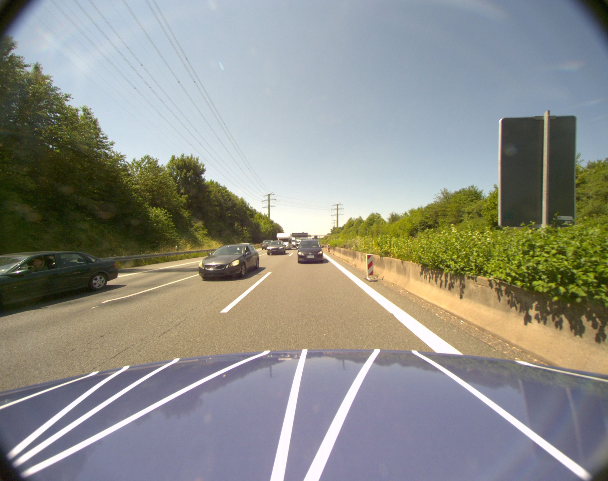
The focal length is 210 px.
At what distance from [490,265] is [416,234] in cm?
5511

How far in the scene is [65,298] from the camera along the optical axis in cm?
685

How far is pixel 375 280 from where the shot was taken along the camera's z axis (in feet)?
26.6

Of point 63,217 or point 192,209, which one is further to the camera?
point 192,209

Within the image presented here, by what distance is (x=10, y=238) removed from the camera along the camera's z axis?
1296 cm

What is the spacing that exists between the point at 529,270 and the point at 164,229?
91.8 ft

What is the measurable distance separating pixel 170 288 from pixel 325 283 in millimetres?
5812

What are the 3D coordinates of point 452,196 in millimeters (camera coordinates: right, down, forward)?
(29933, -9300, 43327)

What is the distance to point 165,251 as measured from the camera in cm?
2328

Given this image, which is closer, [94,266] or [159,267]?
[94,266]

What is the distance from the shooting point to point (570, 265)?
87.4 inches

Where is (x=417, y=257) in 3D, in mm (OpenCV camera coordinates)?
(3103, 397, 5919)

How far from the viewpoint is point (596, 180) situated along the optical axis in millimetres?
21770

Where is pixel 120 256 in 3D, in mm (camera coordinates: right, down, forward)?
(-14899, 1111, 17266)

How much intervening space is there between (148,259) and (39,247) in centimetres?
573

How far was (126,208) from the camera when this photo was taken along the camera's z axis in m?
21.2

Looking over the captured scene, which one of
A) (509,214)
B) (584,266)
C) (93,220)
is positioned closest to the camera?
(584,266)

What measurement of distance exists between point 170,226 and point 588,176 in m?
47.1

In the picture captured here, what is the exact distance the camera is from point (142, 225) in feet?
76.2

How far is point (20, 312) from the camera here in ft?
18.4

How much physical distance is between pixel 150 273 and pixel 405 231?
58.4 m

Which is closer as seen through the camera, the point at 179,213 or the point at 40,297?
the point at 40,297

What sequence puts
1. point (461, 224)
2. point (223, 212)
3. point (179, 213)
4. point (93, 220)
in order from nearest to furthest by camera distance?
1. point (93, 220)
2. point (179, 213)
3. point (461, 224)
4. point (223, 212)
